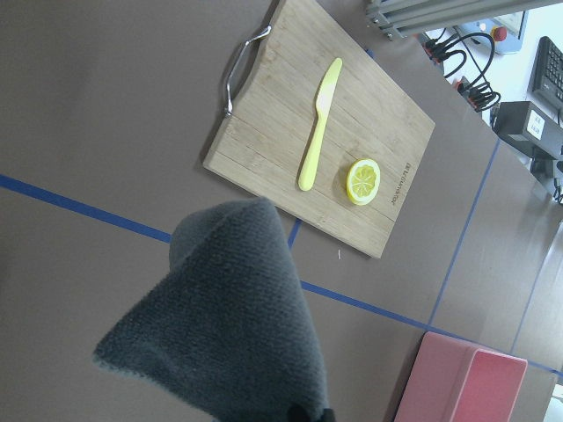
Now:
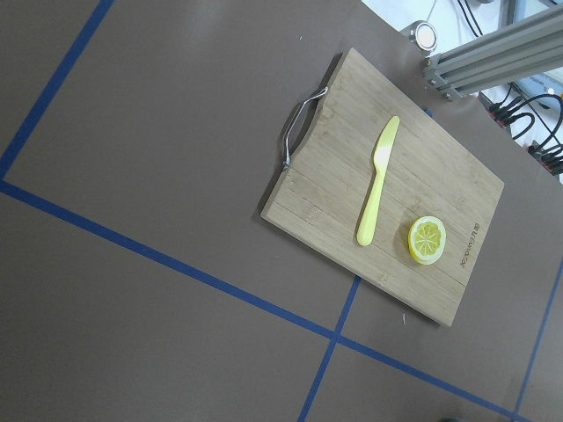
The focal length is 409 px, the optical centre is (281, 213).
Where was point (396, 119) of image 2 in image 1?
[339, 61]
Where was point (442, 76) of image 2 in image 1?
[385, 15]
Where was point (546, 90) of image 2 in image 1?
[479, 26]
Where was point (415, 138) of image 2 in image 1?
[356, 81]
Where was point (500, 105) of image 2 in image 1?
[436, 41]
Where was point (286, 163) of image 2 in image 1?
[228, 111]
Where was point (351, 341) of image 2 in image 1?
hidden
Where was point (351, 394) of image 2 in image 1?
hidden
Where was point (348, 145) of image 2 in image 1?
[291, 89]
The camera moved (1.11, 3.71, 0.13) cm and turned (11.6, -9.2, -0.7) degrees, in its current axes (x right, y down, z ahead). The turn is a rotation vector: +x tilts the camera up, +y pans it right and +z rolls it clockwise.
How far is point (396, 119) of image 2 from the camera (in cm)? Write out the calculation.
In image 1: (339, 61)
Lens distortion: small
Corrected for the turn = (339, 61) rotated by (-11.6, 9.2, 0.7) degrees = (405, 147)
Shift in y = 147 - 119 = 28 px
Pixels from centre = 147 - 213 = -66 px
Depth = (focal length · move down - pixels from centre · move ahead) / shift = (409 · 3.71 - (-66) · 0.13) / 28 = (1517.39 - (-8.58)) / 28 = 1525.97 / 28 = 54.5 cm
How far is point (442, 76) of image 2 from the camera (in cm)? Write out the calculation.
In image 1: (385, 15)
Lens distortion: small
Corrected for the turn = (385, 15) rotated by (-11.6, 9.2, 0.7) degrees = (450, 103)
Shift in y = 103 - 76 = 27 px
Pixels from centre = 103 - 213 = -110 px
Depth = (focal length · move down - pixels from centre · move ahead) / shift = (409 · 3.71 - (-110) · 0.13) / 27 = (1517.39 - (-14.3)) / 27 = 1531.69 / 27 = 56.7 cm
